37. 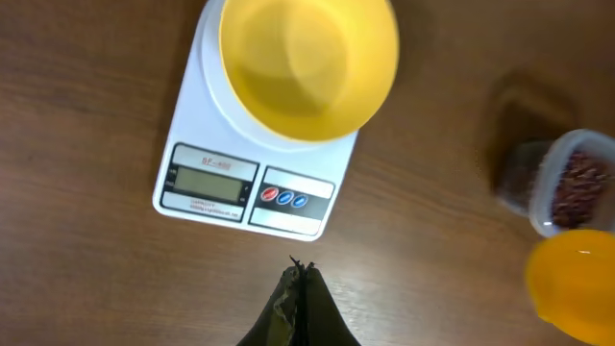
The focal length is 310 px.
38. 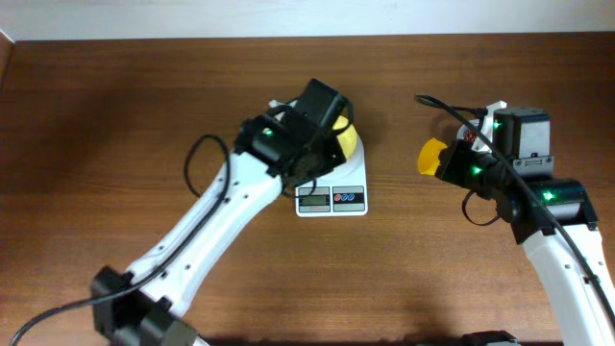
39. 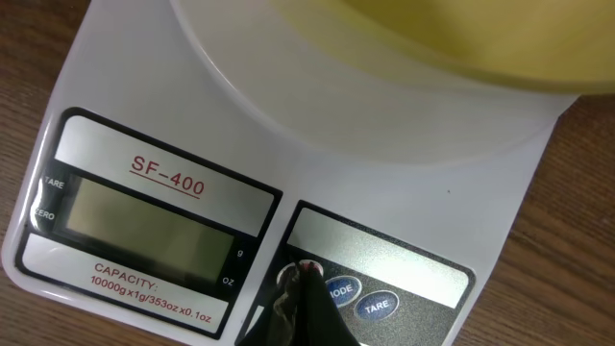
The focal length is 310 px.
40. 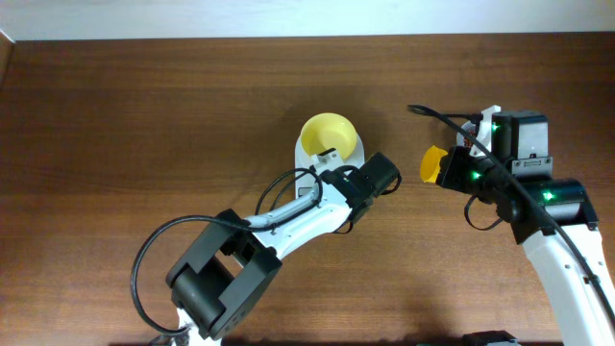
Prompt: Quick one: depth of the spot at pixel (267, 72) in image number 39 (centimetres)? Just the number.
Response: 8.3

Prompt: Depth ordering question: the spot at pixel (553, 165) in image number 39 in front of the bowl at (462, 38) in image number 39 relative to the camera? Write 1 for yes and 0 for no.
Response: 0

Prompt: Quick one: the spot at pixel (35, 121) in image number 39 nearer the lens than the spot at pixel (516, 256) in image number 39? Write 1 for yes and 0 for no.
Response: 1

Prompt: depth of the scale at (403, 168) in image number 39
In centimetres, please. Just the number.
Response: 9.1

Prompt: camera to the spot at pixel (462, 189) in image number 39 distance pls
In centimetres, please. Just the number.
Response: 10.4

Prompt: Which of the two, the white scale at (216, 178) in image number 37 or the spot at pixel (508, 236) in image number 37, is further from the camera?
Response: spot at pixel (508, 236) in image number 37

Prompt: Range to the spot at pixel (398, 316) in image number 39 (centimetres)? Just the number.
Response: 10.8

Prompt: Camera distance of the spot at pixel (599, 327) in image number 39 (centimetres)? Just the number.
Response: 14.1

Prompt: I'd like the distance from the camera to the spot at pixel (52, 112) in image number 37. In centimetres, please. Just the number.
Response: 22.7

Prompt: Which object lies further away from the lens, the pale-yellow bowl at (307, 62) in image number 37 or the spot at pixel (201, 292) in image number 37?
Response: spot at pixel (201, 292) in image number 37

